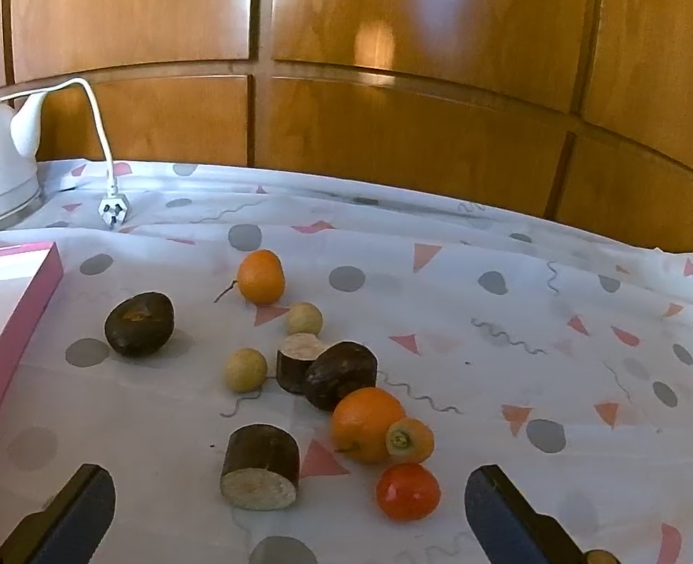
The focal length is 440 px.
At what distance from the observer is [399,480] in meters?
0.19

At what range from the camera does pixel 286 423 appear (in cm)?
23.1

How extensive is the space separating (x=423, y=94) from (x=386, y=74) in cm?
4.7

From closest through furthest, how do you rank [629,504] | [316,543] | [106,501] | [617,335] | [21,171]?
[106,501] < [316,543] < [629,504] < [617,335] < [21,171]

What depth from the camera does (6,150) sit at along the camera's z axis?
0.38 metres

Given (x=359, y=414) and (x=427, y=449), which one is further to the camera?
(x=359, y=414)

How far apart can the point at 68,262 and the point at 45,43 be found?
369mm

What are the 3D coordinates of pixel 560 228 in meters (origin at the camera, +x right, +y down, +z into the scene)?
(0.279, -0.076, 0.519)

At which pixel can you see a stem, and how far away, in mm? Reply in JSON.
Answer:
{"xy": [227, 290], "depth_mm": 322}

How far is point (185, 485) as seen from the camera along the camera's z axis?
0.602 ft

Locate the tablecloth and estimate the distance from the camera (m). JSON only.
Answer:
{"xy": [618, 411], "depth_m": 0.278}

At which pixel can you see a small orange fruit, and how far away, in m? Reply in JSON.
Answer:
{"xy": [411, 440], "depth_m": 0.184}

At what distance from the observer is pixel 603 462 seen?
234mm

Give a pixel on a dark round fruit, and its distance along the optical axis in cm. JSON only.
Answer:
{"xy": [139, 324], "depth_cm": 24.8}

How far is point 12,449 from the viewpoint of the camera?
0.17m

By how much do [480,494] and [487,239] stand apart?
1.350ft

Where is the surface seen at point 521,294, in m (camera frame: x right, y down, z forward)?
(0.168, 0.008, 0.394)

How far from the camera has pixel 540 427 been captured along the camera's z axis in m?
0.26

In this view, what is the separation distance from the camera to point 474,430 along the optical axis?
0.25 meters

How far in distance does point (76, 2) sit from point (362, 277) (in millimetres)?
514

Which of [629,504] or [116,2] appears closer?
[629,504]
